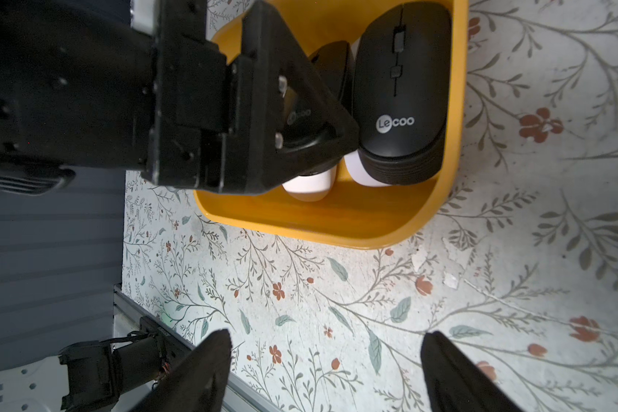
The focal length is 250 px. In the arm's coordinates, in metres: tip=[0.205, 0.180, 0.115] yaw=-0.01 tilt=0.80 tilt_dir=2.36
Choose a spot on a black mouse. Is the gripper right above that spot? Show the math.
Black mouse: pixel (401, 71)
Where the gripper would land: (418, 285)
Offset right in the picture ≈ 0.010 m (measured parallel to the ground, though from here the point appears left of the landing spot)
Offset up in the picture ≈ 0.121 m
Picture right, in the arm's axes = (cos(yaw), sin(yaw)) = (cos(-0.01), sin(-0.01)) = (1.000, -0.010)
Picture up, in the arm's axes = (-sin(yaw), cos(yaw)) = (0.010, 1.000)
Move = offset right * picture right + offset up * picture up = 0.010 * (1.000, -0.010) + 0.121 * (0.010, 1.000) = (0.011, 0.121) m
Goal = tip + move = (0.205, 0.180) + (0.011, 0.121) = (0.216, 0.301) m
Distance to move = sqrt(0.011^2 + 0.121^2) = 0.121 m
Lined up (within 0.02 m)? 0.121 >= 0.02, so no
